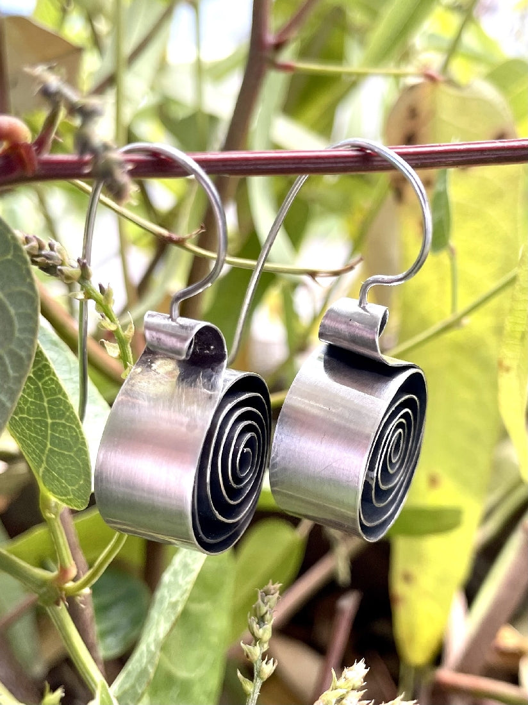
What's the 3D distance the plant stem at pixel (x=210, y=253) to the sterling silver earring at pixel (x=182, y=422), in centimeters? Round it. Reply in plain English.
Around 2 centimetres.

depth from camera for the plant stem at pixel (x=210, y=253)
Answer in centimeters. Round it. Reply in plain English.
The plant stem at pixel (x=210, y=253) sits about 9 centimetres away.

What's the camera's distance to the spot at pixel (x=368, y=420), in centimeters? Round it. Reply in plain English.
Somewhere near 8 centimetres.

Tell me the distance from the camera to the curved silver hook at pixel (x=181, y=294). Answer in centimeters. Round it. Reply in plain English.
The camera is 8 centimetres from the curved silver hook at pixel (x=181, y=294).

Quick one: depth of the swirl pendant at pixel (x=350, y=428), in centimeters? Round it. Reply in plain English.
About 8 centimetres from the camera.

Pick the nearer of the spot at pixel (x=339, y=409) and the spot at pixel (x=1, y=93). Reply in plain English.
That would be the spot at pixel (x=339, y=409).

